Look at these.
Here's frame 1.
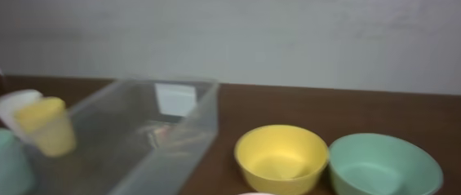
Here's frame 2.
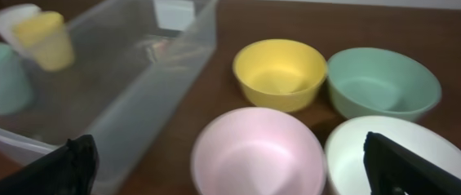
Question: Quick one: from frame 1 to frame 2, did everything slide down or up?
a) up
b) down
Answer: a

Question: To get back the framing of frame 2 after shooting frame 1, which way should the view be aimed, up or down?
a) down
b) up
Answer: a

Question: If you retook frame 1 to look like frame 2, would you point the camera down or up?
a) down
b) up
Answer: a

